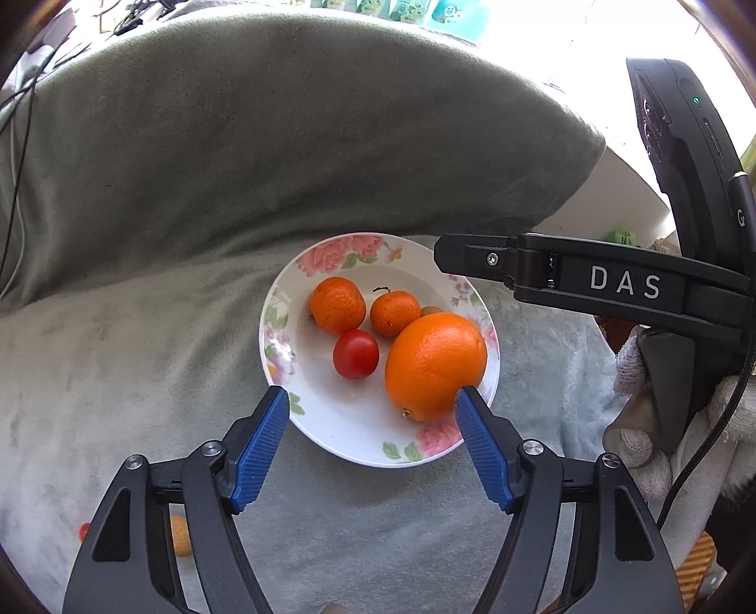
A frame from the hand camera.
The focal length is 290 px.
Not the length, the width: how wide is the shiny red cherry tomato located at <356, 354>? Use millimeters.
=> 31
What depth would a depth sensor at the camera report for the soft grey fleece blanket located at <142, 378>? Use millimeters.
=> 159
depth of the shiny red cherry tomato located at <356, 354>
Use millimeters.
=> 186
